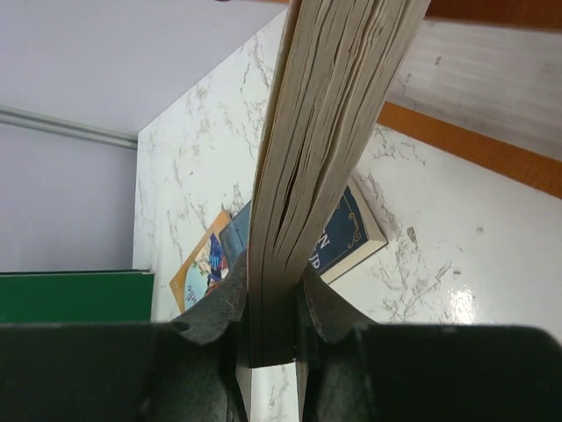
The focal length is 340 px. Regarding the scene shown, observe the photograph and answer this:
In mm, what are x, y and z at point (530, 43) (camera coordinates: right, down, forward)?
(177, -118, 240)

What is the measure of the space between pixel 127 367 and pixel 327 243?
1.023ft

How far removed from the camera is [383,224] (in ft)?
1.047

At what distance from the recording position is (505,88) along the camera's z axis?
249mm

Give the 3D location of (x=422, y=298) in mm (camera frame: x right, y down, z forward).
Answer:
(119, 72, 284)

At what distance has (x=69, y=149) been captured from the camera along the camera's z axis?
79.8 cm

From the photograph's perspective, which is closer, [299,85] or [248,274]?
[299,85]

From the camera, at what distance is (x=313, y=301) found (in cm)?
9.1

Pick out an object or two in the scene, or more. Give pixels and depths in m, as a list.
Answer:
- red book (329, 114): 0.084 m

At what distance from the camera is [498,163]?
23.1cm

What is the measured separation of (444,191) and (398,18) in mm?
231

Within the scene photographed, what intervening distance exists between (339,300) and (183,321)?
41mm

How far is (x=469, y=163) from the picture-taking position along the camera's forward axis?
267 millimetres

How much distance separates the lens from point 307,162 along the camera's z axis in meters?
0.089

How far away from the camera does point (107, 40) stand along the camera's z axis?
1.699 feet

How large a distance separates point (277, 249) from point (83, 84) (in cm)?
69.7

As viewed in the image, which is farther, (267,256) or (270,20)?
(270,20)
